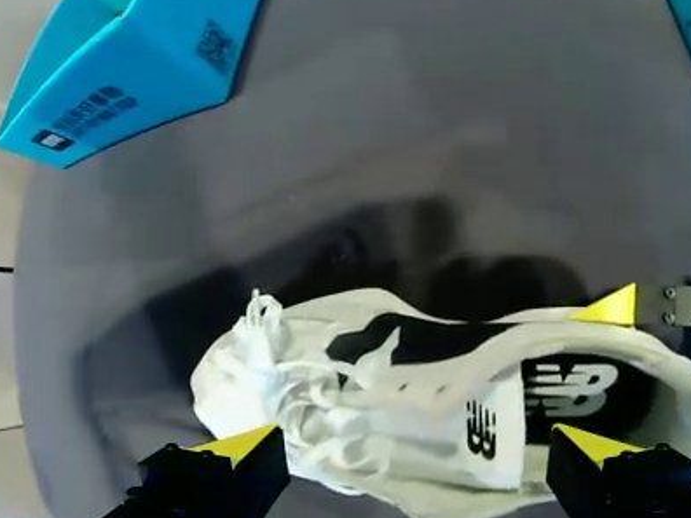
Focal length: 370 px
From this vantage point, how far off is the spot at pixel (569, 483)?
2.7 in
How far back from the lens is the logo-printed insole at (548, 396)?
6.2 in
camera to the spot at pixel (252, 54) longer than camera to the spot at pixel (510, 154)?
Yes
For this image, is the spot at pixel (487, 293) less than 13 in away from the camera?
Yes
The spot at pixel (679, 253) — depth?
6.5 in
